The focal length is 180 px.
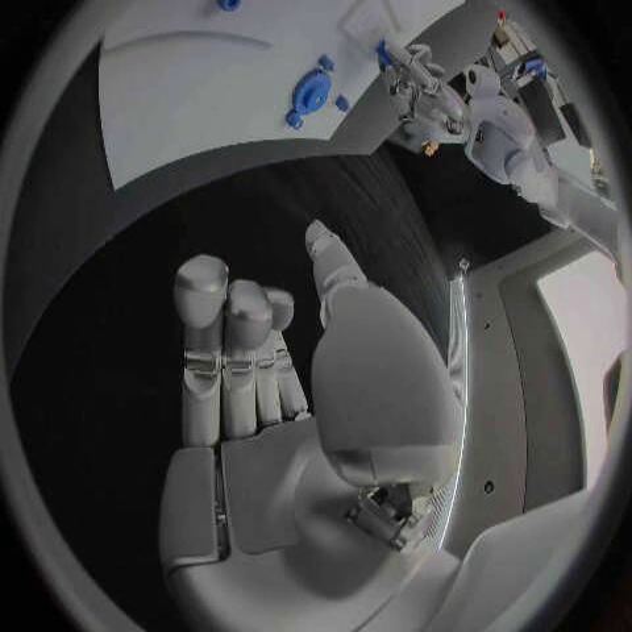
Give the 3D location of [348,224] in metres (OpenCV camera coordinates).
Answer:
(0.239, -0.461, 1.054)

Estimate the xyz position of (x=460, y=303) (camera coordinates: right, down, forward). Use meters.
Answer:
(2.277, -0.145, 2.133)

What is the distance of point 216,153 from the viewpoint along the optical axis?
170mm

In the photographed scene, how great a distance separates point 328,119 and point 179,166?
26.7 cm

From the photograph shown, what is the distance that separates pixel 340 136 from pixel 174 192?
380 millimetres

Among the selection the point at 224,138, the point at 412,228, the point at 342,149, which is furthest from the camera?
the point at 412,228

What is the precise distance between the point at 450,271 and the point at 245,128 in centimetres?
342.0

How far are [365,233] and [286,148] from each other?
100.2 centimetres

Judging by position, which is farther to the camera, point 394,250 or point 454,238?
point 454,238

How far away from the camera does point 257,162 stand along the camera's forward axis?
9.80 inches

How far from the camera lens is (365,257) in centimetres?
110.3

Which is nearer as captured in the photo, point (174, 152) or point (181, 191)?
point (174, 152)

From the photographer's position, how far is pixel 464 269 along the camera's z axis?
2318mm

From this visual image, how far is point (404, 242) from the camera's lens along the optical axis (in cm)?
155.1

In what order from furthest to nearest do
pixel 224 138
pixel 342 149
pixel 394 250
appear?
1. pixel 394 250
2. pixel 342 149
3. pixel 224 138

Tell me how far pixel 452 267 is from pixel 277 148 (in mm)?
3324

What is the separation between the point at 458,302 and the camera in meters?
2.16

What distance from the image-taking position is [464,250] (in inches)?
86.16

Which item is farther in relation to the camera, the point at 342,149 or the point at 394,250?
the point at 394,250

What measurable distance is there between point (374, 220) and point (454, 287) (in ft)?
7.17

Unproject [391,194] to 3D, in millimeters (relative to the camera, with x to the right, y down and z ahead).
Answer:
(869, -1039, 1617)

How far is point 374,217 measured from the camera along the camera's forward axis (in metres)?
1.28

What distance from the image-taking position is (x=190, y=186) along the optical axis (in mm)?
180
